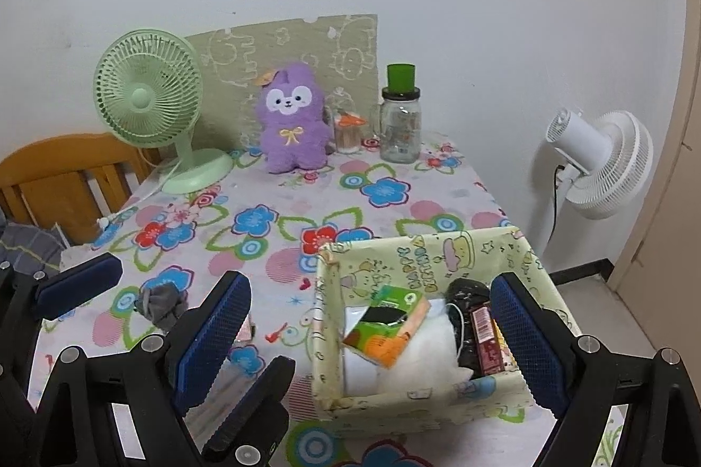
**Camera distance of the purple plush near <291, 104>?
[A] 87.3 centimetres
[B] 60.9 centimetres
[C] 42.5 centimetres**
[B]

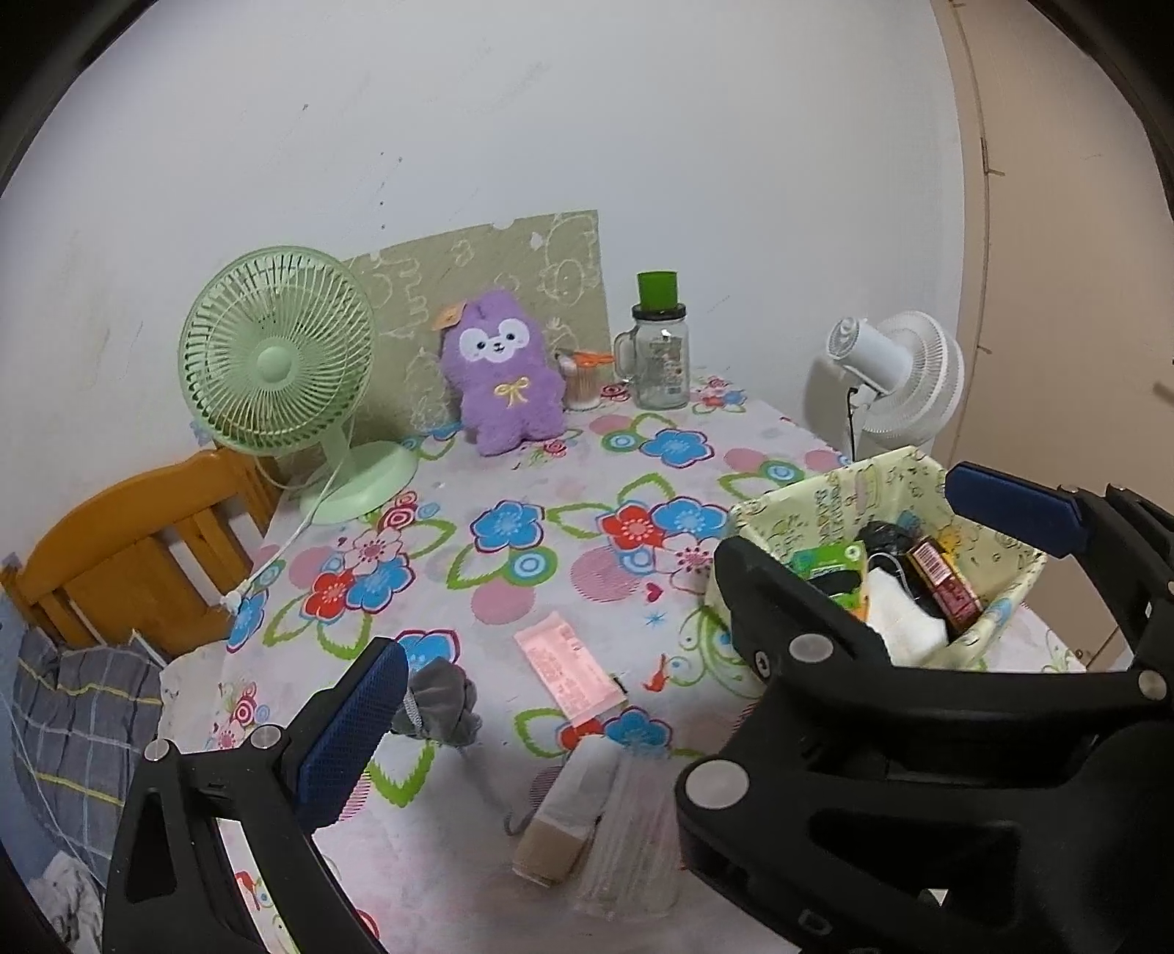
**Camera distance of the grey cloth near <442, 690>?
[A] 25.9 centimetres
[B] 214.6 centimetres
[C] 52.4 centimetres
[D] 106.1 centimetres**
[A]

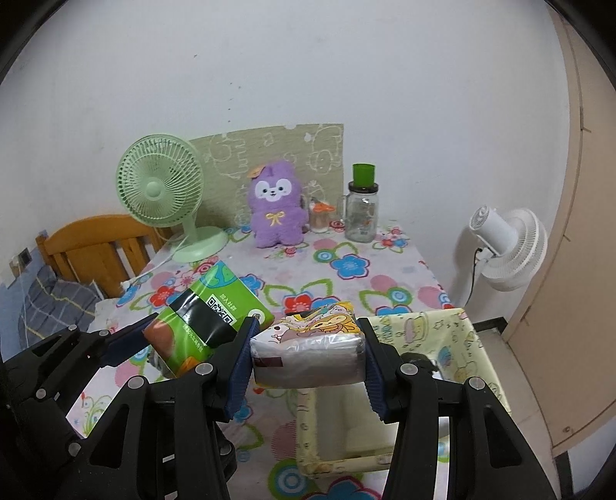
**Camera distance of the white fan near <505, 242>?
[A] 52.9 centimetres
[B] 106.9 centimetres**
[A]

